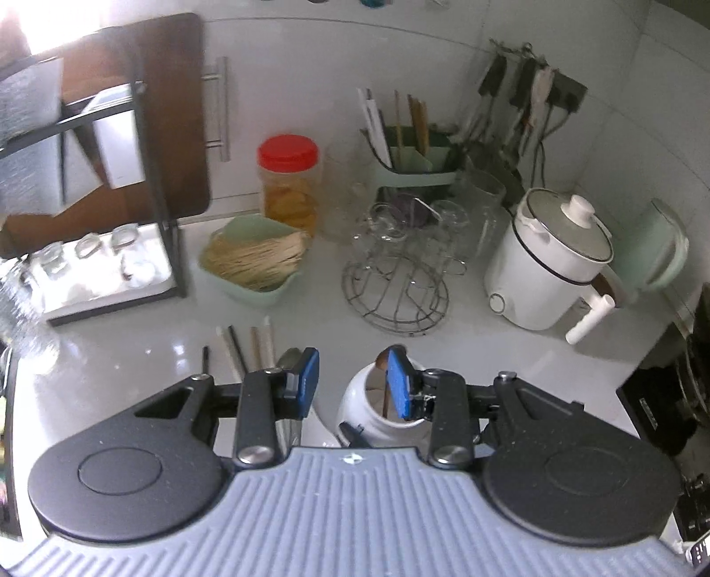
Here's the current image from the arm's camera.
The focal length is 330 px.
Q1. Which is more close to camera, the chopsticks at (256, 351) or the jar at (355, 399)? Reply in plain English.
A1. In the comparison between the chopsticks at (256, 351) and the jar at (355, 399), the closer to the camera is the jar.

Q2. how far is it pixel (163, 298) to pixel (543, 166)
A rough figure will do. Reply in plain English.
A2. The segment joining pixel (163, 298) and pixel (543, 166) has a length of 95 cm.

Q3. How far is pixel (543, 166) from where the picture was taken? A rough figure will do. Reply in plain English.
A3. From the lens, pixel (543, 166) is about 79 cm away.

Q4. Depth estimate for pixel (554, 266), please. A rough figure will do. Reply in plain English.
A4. In camera coordinates, pixel (554, 266) has a depth of 41 cm.

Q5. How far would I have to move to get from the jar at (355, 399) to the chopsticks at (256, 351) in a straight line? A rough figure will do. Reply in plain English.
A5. Measured point to point, the jar at (355, 399) and the chopsticks at (256, 351) are 19 cm apart.

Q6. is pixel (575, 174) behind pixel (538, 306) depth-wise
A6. yep

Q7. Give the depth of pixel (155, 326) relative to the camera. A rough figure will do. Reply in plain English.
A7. The photo places pixel (155, 326) at a depth of 41 cm.

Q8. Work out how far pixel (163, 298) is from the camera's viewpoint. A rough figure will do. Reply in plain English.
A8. Pixel (163, 298) has a depth from the camera of 44 cm.

